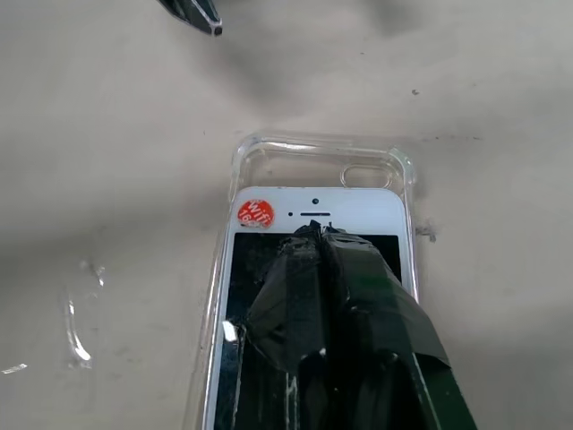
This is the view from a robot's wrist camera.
Please tell me the depth of the white smartphone at (314, 215) as seen from the camera. Round it.
=> It's about 11 cm away.
Can you see a small round red sticker? Answer yes or no.
=> Yes.
is the surface at (293, 256) closer than 3.7 cm to the camera
Answer yes or no.
=> No.
